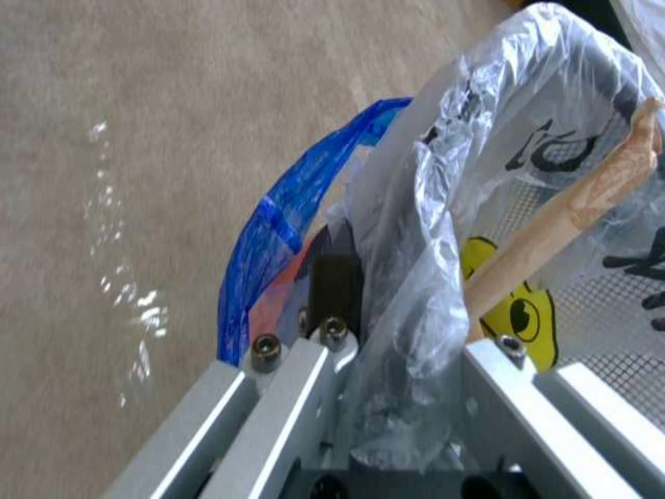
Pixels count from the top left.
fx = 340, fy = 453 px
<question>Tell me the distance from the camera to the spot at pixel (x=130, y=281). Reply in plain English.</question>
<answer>The camera is 41 cm from the spot at pixel (x=130, y=281).</answer>
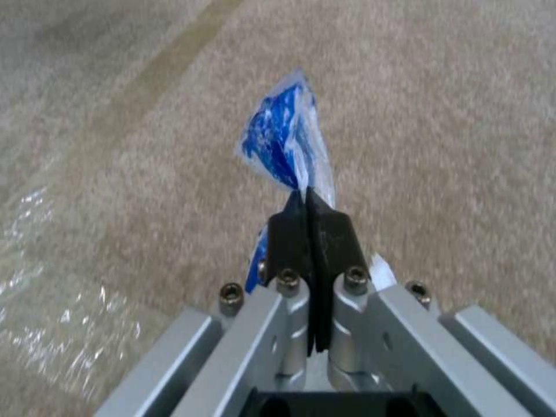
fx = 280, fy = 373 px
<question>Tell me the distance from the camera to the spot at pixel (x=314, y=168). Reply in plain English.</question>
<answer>The camera is 14 cm from the spot at pixel (x=314, y=168).</answer>
